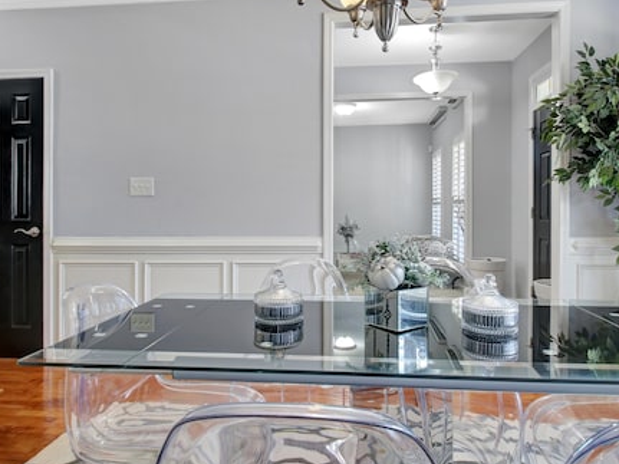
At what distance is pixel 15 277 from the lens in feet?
11.4

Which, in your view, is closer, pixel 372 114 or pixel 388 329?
pixel 388 329

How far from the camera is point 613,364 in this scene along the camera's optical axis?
1.14 meters

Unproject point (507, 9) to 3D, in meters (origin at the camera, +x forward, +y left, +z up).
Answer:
(3.00, -1.31, 1.47)

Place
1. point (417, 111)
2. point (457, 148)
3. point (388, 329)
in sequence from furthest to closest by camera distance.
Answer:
1. point (417, 111)
2. point (457, 148)
3. point (388, 329)

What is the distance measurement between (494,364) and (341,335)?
458mm

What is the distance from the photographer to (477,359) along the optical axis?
3.89 ft

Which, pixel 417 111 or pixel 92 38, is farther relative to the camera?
pixel 417 111

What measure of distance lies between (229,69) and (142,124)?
73 cm

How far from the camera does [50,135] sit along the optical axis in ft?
11.1

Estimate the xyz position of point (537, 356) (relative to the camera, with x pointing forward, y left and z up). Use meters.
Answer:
(1.20, -0.60, -0.33)

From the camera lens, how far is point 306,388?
2706mm

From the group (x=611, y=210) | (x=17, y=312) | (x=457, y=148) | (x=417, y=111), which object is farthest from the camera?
(x=417, y=111)

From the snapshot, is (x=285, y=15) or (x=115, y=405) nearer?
(x=115, y=405)

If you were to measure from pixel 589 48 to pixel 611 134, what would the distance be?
590 mm

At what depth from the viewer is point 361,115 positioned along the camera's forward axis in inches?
313

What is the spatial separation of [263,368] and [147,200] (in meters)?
2.51

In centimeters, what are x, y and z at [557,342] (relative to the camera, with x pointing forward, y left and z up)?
(133, -72, -32)

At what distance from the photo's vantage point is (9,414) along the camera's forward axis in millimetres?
2549

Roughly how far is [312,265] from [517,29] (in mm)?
3327

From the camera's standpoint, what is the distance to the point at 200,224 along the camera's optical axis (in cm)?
331

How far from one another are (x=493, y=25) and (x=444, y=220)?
12.2 ft

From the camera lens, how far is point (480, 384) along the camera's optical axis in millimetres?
1075
